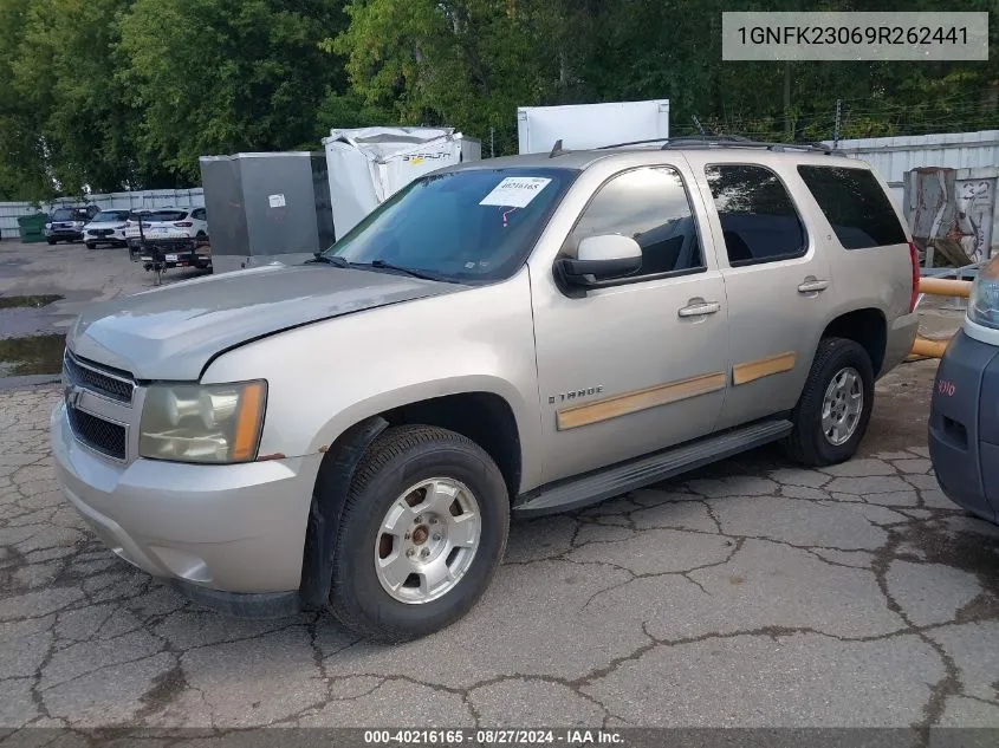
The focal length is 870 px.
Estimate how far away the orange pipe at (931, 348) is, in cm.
747.7
